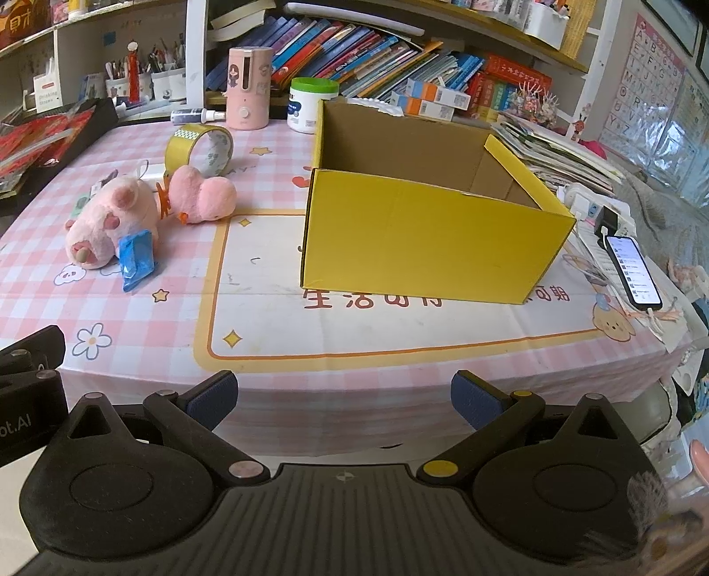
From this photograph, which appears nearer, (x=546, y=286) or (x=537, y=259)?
(x=537, y=259)

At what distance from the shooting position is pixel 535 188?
29.9 centimetres

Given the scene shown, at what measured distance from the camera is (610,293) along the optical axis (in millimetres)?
388

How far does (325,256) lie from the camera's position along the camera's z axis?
0.27 meters

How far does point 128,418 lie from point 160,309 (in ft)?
0.70

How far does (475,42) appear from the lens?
2.127ft

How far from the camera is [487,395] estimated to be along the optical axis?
103 millimetres

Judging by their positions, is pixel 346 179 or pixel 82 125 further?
pixel 82 125

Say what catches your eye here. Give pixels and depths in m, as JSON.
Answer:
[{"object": "yellow box", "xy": [425, 247], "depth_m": 0.271}]

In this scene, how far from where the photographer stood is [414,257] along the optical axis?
27.9 centimetres

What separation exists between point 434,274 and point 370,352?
94 millimetres

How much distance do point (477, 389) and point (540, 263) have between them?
0.796 ft

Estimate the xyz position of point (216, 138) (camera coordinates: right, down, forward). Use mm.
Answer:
(-166, -209, 386)

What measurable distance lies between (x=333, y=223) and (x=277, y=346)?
0.10 metres

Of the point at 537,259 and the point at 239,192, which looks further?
the point at 239,192

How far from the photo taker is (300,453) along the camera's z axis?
279 mm

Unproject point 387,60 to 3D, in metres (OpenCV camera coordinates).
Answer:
(0.106, -0.536, 0.620)

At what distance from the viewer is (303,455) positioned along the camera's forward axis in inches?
11.11
